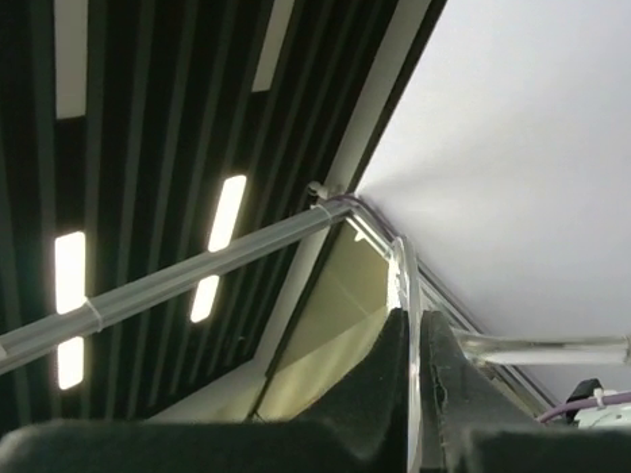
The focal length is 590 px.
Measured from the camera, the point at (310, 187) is 3.34 m away.
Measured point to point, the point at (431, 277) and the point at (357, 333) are 2.90 m apart.
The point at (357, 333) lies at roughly 3.84 m from the camera.
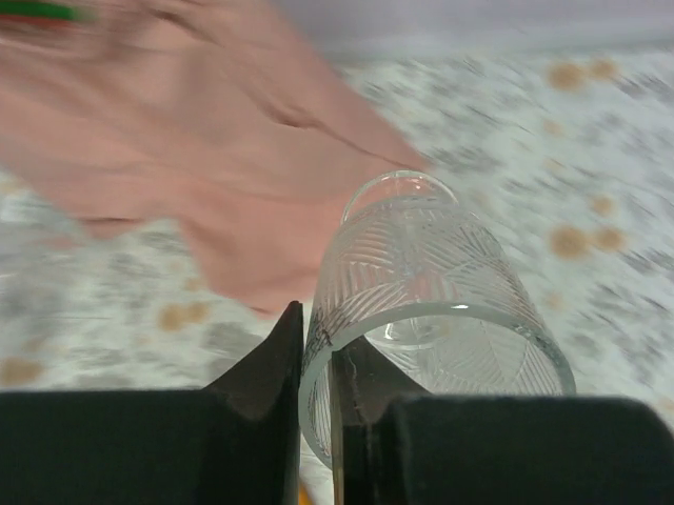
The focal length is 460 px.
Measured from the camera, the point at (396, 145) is 0.44 m away.
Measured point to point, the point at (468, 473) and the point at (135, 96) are 0.35 m apart.
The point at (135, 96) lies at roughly 0.32 m from the camera.
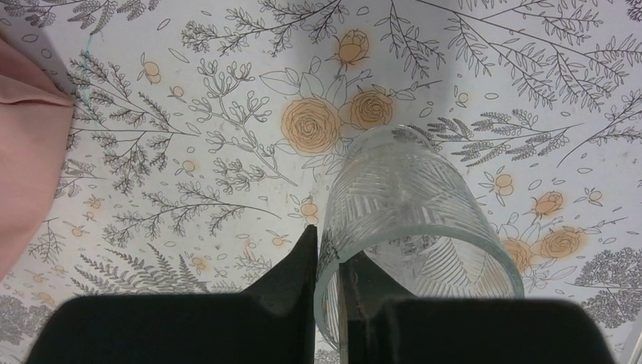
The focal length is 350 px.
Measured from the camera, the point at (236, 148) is 0.25 m away.
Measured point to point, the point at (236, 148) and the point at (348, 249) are 0.16 m apart.
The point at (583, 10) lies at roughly 0.18 m from the camera.
